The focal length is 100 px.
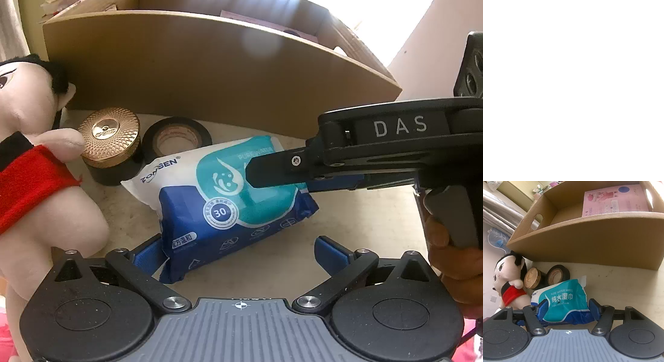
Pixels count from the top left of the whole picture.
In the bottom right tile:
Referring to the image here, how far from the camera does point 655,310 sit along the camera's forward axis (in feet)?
0.37

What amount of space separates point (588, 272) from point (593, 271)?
1.2 cm

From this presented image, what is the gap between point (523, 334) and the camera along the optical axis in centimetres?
4.7

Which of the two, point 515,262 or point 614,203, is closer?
point 614,203

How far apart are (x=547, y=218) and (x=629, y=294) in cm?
38.2

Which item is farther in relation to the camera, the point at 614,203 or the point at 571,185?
the point at 571,185

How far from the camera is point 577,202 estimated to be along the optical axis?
34.0cm

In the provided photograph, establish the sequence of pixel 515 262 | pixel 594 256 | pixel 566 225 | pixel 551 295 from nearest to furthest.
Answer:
1. pixel 566 225
2. pixel 551 295
3. pixel 594 256
4. pixel 515 262

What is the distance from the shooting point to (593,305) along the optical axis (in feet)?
0.36

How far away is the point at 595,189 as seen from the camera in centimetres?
26.5

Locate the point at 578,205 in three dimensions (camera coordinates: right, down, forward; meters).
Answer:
(0.022, -0.244, 0.334)

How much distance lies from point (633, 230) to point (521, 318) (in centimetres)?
13.7

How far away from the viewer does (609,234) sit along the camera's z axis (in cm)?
10.9

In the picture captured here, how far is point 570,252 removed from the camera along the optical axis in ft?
0.61

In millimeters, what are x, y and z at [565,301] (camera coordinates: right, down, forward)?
(-10, 37, 127)

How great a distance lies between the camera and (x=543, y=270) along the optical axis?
28.6 cm

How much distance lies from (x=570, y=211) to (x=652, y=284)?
0.35 meters
